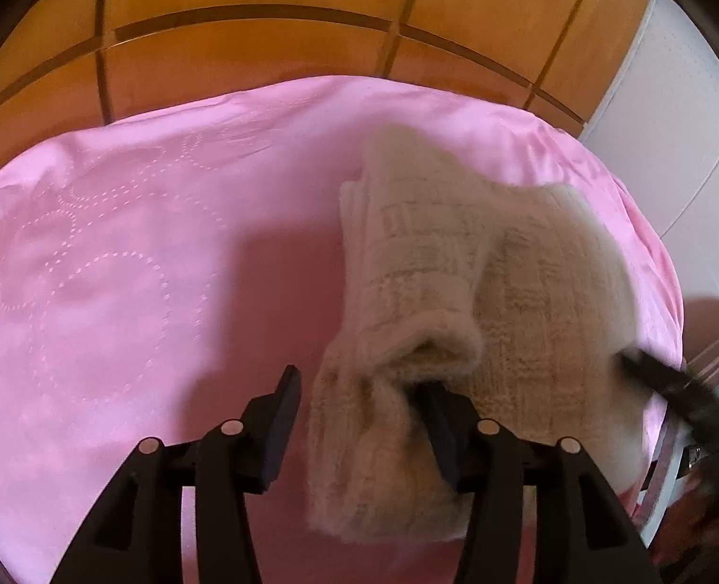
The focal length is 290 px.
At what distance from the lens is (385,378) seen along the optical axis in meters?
0.094

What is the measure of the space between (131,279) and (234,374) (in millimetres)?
92

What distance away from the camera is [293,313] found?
0.158m

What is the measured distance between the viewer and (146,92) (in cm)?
19.6

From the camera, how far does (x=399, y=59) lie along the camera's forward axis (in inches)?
12.01

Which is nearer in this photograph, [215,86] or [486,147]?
[215,86]

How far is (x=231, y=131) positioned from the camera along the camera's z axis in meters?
0.242

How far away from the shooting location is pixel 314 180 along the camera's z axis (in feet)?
0.717

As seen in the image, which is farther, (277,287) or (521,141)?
(521,141)

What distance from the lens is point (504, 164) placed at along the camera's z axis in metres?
0.338

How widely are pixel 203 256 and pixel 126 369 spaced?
0.084m

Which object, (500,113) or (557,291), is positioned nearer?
(557,291)

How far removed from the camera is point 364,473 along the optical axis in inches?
3.21

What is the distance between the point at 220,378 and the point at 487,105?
526mm

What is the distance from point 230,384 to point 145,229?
5.08 inches

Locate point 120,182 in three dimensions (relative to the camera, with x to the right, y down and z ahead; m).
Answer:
(-0.216, -0.103, 0.184)

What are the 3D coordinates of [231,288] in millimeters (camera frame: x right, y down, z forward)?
(-74, -2, 155)
